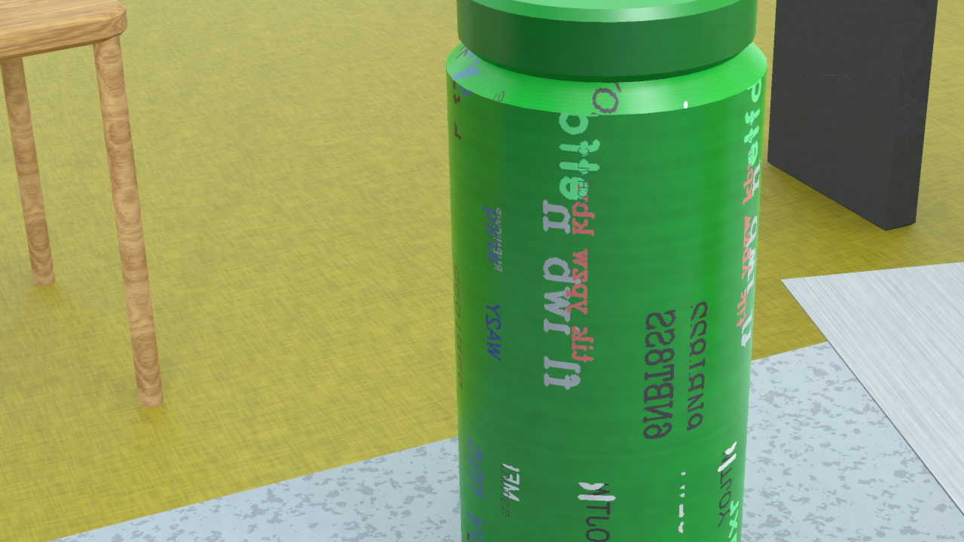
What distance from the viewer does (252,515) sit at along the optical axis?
0.43 metres

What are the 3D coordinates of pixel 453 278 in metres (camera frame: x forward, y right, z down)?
(0.368, -0.006, 0.002)

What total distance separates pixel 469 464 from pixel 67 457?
1.45 meters

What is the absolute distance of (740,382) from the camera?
0.37 meters

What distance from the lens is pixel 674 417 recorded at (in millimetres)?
353

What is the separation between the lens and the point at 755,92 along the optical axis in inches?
13.25

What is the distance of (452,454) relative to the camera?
454 mm

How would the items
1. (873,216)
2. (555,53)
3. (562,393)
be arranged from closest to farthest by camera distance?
(555,53) < (562,393) < (873,216)

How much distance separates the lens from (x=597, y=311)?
0.34m

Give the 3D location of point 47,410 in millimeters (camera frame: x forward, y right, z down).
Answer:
(1843, -491, 158)

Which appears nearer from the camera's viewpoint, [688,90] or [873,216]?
[688,90]

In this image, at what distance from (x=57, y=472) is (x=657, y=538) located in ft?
4.76

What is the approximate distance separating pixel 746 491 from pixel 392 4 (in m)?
2.94

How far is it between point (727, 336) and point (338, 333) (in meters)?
1.66

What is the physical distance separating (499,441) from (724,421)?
1.99 inches

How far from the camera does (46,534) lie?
1620 mm

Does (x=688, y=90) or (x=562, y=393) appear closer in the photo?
(x=688, y=90)

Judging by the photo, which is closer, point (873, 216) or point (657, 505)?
point (657, 505)

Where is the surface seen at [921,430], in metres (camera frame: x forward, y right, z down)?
(0.458, 0.124, 0.045)

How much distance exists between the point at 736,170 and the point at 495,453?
8.5 cm

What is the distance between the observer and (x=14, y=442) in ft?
5.85

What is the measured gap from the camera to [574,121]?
322mm

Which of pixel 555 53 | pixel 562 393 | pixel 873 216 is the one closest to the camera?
pixel 555 53
